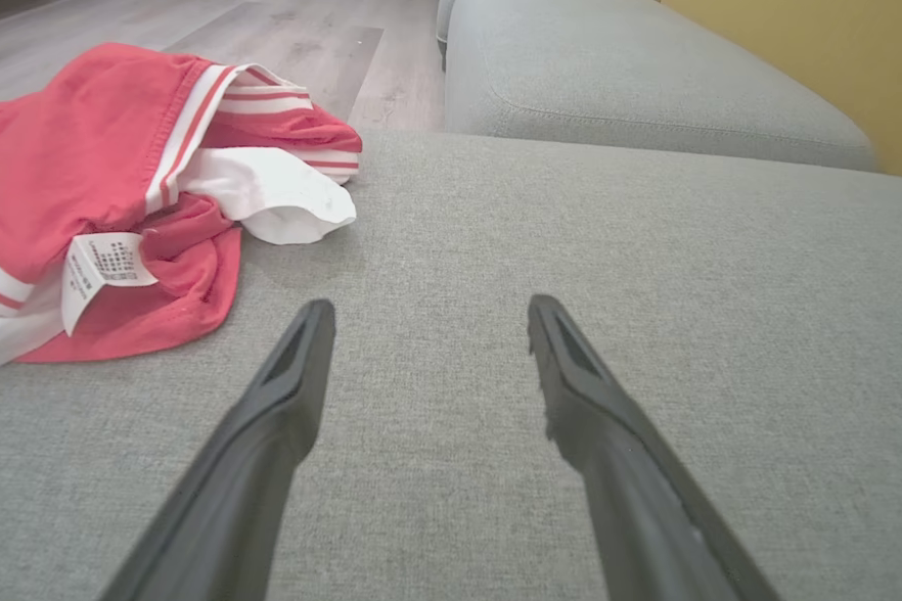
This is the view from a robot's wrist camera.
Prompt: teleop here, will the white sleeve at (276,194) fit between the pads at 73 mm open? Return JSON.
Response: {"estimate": true}

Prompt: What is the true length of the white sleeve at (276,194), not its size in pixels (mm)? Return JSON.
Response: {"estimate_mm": 80}

